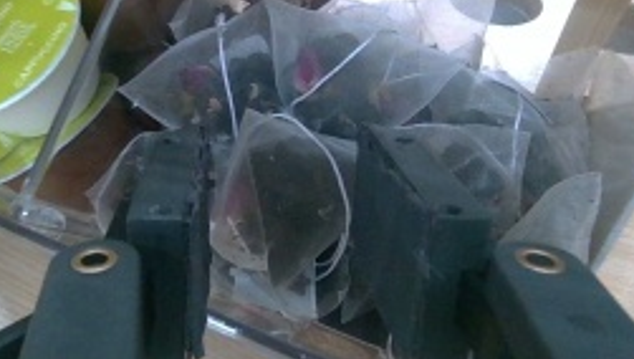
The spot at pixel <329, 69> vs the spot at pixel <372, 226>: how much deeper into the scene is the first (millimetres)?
53
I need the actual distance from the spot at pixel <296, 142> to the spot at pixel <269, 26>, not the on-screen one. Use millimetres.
55
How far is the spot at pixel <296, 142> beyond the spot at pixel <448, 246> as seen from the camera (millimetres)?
41
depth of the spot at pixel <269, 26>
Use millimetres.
159
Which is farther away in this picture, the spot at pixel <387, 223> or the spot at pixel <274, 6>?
spot at pixel <274, 6>
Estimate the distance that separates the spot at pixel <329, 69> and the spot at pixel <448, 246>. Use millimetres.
84
